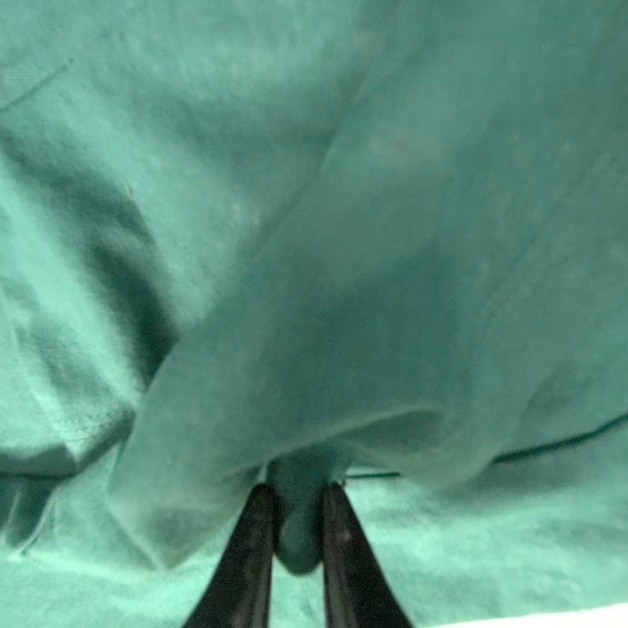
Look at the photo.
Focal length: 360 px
In the image from the wrist camera, what shift lines the gripper up on the green cloth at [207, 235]?
[A] right: 1 inch, then down: 2 inches
[B] left: 1 inch, then up: 2 inches
[C] left: 1 inch, then down: 2 inches
[D] right: 1 inch, then up: 2 inches
-> B
Would the hand remain short of the green cloth following a 3 inches forward move along its axis?
[A] Yes
[B] No
-> B
